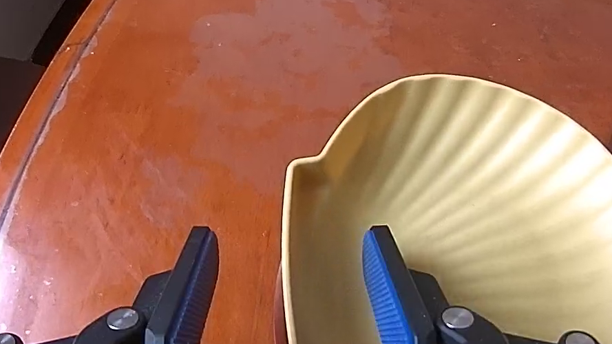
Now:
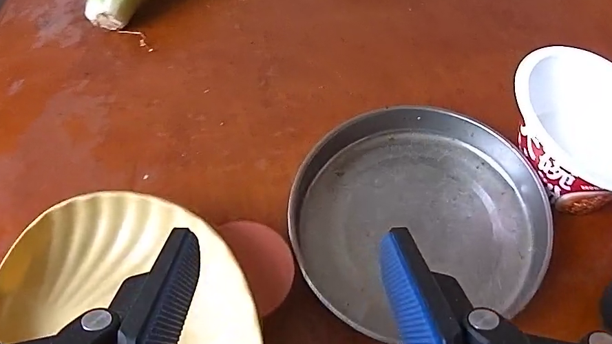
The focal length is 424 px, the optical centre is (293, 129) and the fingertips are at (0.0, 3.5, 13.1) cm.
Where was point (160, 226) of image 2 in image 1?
[539, 131]
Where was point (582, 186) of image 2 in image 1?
out of view
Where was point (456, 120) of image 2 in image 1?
out of view
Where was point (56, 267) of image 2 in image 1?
[393, 157]
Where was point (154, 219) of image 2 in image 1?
[533, 123]
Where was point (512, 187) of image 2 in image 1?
out of view
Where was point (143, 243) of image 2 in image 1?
[512, 148]
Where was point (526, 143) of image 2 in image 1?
out of view
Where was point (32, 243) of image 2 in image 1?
[371, 118]
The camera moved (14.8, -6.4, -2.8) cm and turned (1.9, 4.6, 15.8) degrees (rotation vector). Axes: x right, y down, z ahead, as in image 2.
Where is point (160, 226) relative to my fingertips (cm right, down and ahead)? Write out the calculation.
Match in image 1: (539, 131)
Lens distortion: too large to triangulate
Estimated depth ≈ 18.7 cm
Right of the camera ≈ -6.2 cm
Down from the camera ≈ 4.6 cm
Offset = (right, down, depth) - fingertips = (-6.2, 4.6, 18.7) - (0.0, 3.5, 13.1) = (-6.2, 1.1, 5.6) cm
Between the fingers? no
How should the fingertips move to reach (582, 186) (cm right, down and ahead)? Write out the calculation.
Match in image 1: out of view, so can't triangulate
Estimated depth ≈ 17.9 cm
Right of the camera ≈ 14.8 cm
Down from the camera ≈ 3.0 cm
Offset = (right, down, depth) - fingertips = (14.8, 3.0, 17.9) - (0.0, 3.5, 13.1) = (14.8, -0.5, 4.8) cm
Between the fingers? no
